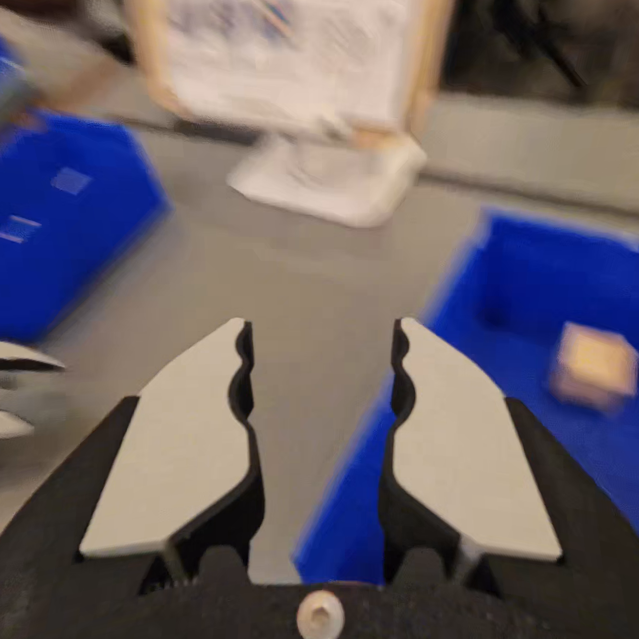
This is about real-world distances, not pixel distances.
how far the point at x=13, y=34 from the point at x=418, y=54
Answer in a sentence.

The direct distance between the point at x=13, y=34 and the point at x=418, y=54 works out to 127.9 centimetres.

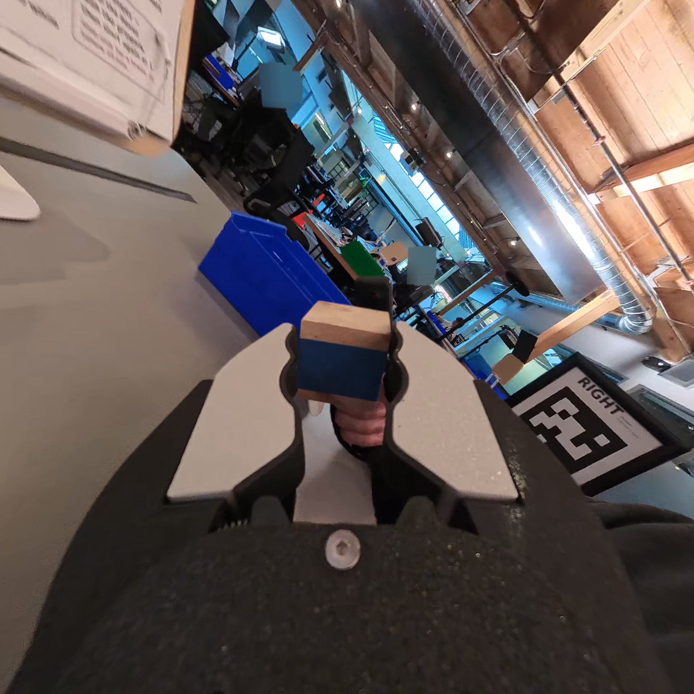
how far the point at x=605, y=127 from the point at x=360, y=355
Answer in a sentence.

The direct distance between the point at x=605, y=127 and the point at x=360, y=355 works out to 450.3 centimetres.

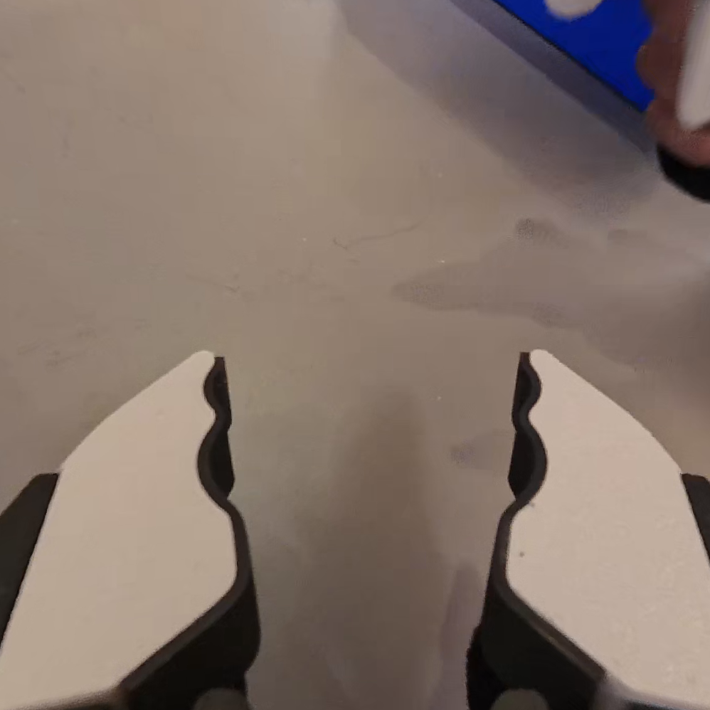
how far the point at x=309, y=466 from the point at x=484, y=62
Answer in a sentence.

The direct distance between the point at x=309, y=466 and the point at x=484, y=62 works out to 27.3 centimetres.

